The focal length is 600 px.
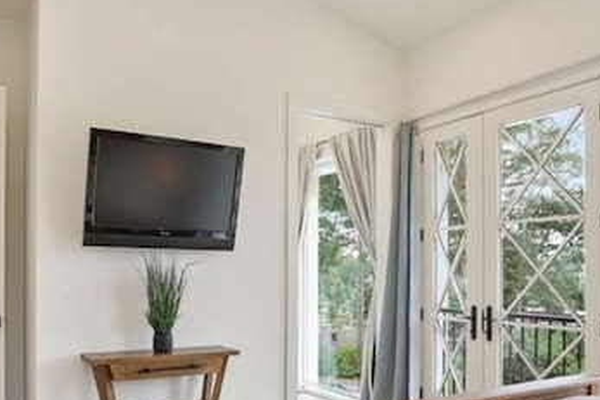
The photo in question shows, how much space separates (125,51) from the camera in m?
3.66

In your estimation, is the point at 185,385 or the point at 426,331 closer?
the point at 185,385

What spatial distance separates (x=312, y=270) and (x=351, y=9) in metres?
2.67

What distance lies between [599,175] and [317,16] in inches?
85.0

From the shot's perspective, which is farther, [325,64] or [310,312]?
[310,312]

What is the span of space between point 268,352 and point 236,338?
0.26 metres

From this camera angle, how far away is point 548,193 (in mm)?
3763

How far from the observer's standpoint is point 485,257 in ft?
13.4

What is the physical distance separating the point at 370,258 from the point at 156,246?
2.41m

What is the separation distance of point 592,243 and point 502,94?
1162mm

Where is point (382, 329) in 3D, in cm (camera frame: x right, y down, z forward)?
(63, 100, 459)

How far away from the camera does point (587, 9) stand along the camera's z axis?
359cm

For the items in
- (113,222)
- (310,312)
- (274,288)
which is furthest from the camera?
(310,312)

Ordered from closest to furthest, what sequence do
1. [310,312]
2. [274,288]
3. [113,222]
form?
[113,222] → [274,288] → [310,312]

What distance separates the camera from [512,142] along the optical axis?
403 cm

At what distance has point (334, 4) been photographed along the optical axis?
174 inches

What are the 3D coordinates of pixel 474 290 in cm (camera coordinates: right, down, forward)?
(119, 62, 414)

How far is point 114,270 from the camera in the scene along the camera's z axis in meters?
3.49

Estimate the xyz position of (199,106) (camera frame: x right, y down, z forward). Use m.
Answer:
(-0.64, -0.59, 3.88)

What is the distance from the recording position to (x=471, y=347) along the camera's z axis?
414cm

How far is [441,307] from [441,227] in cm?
59

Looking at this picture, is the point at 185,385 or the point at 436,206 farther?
the point at 436,206

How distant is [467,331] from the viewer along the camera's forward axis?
4.20 m
